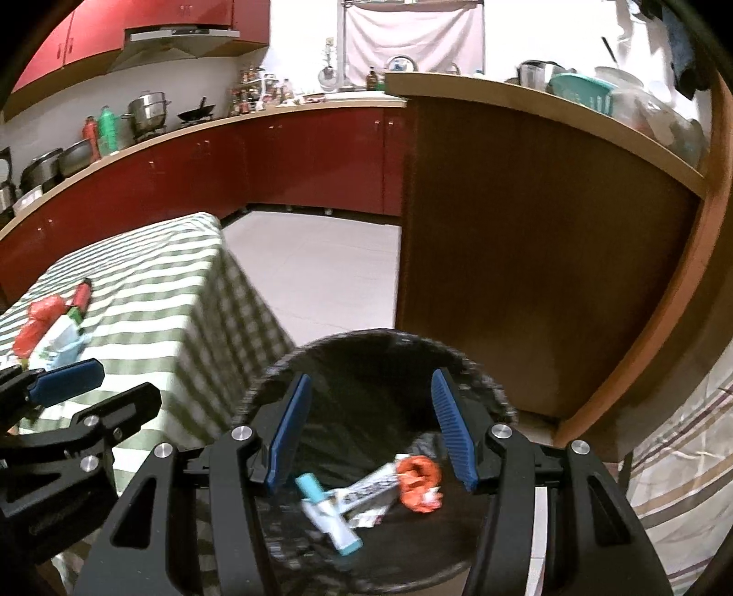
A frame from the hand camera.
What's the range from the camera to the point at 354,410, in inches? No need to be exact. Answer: 11 in
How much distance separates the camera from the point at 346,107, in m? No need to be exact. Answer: 1.28 m
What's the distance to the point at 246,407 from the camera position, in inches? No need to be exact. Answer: 8 in
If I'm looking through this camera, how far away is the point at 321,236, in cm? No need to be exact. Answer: 160 cm
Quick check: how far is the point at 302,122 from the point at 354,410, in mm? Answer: 1726 mm
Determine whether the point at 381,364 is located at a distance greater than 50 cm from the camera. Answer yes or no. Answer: no
